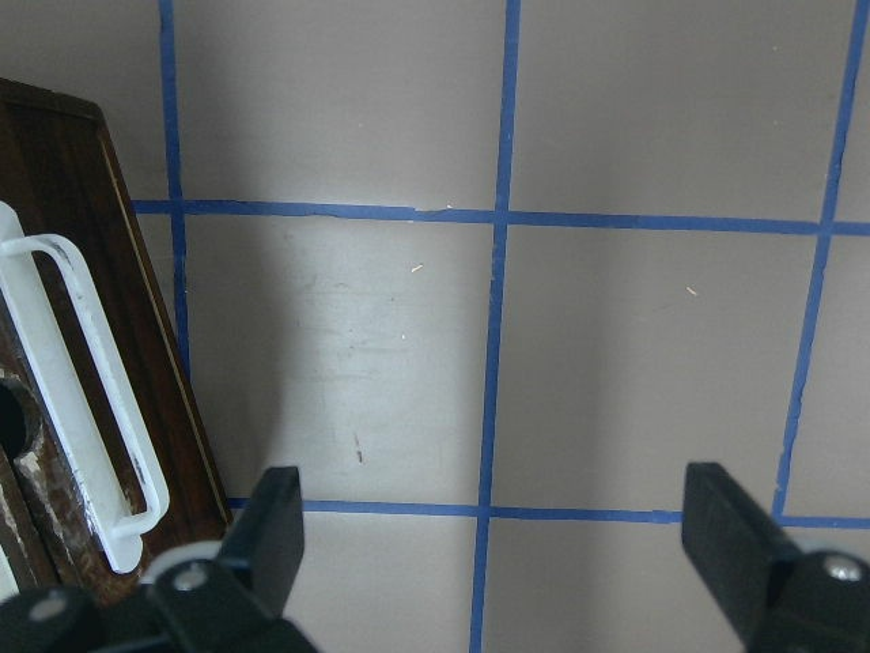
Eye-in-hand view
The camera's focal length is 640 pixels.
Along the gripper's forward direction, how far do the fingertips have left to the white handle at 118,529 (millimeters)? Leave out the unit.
153
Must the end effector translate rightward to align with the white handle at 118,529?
no
